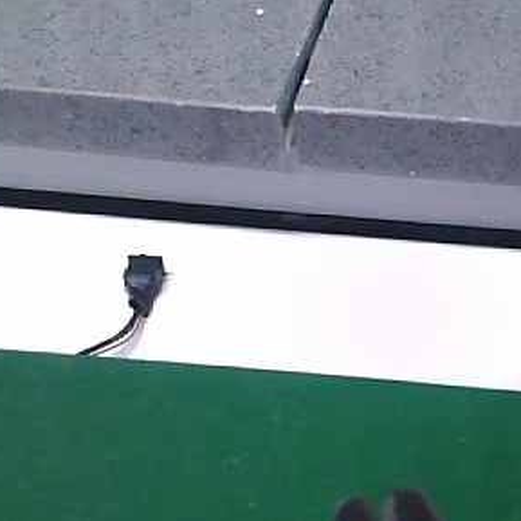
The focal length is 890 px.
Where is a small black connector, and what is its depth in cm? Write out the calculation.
Pixel: (145, 276)
Endpoints: (145, 255), (145, 316)
Span in the image = 316 - 255 = 61 px
True span: about 3.8 cm
Distance from the camera = focal length * true span / span in the image = 890 * 3.8 / 61 = 55.4 cm
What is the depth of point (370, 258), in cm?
54.7
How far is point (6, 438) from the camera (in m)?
0.368
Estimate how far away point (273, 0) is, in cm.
57.7
